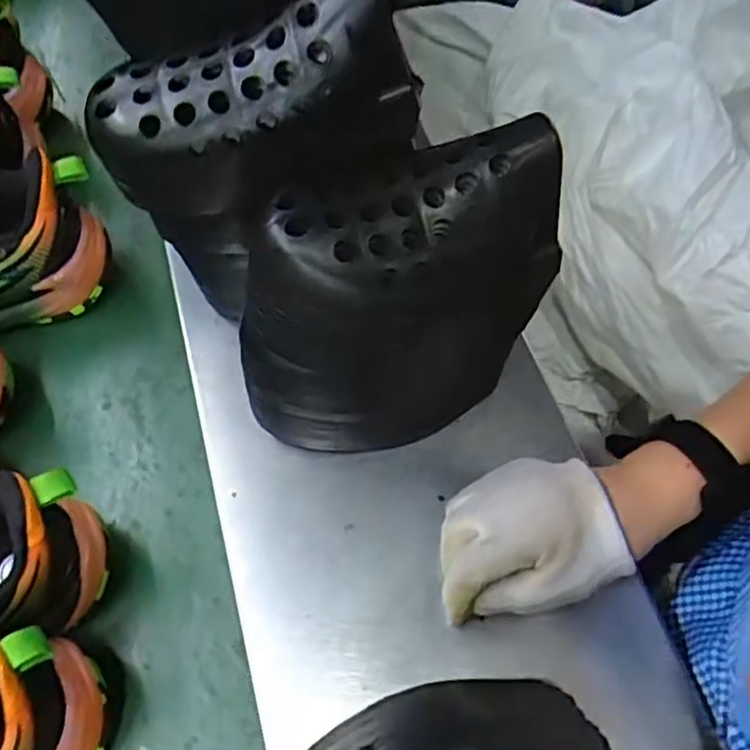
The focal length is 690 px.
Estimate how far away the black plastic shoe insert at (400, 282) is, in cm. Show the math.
Edge pixels: (402, 154), (400, 444)
Physical size ≈ 16.5 cm
Size in pixels = √((402 - 400)² + (444 - 154)²) = 290 px
Depth = focal length × physical size / size in pixels = 690 × 16.5 / 290 = 39.3 cm
